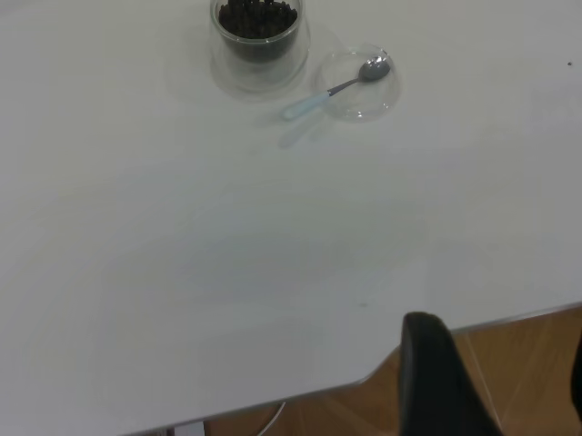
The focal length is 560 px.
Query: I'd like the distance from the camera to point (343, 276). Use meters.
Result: It's roughly 0.493 m from the lens.
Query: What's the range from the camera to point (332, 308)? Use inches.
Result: About 19.0 in.
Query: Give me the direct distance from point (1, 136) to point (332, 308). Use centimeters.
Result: Approximately 36.5 cm.
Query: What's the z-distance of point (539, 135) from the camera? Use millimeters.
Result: Maybe 549 mm.
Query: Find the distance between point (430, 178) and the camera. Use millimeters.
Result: Around 532 mm.
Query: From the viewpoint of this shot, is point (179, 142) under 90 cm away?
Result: yes
